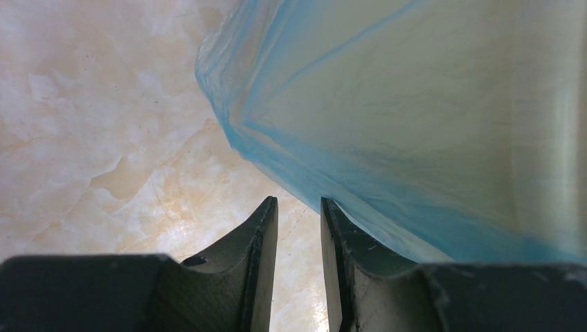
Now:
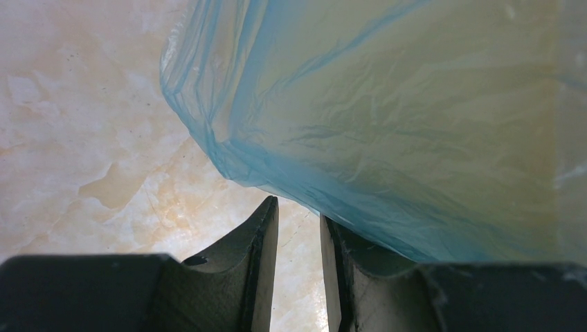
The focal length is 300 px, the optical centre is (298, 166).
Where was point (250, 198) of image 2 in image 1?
[251, 192]
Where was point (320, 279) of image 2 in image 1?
[318, 273]
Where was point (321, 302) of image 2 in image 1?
[319, 296]
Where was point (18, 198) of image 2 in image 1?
[34, 188]
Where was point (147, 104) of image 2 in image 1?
[155, 101]
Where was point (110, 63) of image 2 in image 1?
[122, 63]
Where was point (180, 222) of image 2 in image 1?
[184, 214]
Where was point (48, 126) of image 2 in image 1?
[64, 121]
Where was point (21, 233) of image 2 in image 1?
[36, 221]
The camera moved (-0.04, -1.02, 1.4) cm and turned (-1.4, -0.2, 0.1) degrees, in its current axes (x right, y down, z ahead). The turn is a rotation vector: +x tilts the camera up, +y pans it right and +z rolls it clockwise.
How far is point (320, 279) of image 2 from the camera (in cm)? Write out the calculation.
In image 1: (318, 273)
Lens distortion: small
With the camera's turn undone = (318, 273) rotated by (1.4, 0.2, -0.1) degrees = (319, 265)
Disparity in y = 265 - 279 = -14 px
Pixels from centre = 265 - 166 = 99 px
Depth = (focal length * move down - pixels from centre * move ahead) / disparity = (300 * (-1.02) - 99 * 1.4) / (-14) = (-306 - 138.6) / (-14) = -444.6 / (-14) = 31.8 cm
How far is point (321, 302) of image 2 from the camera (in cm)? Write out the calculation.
In image 1: (319, 296)
Lens distortion: small
With the camera's turn undone = (319, 296) rotated by (1.4, 0.2, -0.1) degrees = (320, 287)
Disparity in y = 287 - 302 = -15 px
Pixels from centre = 287 - 166 = 121 px
Depth = (focal length * move down - pixels from centre * move ahead) / disparity = (300 * (-1.02) - 121 * 1.4) / (-15) = (-306 - 169.4) / (-15) = -475.4 / (-15) = 31.7 cm
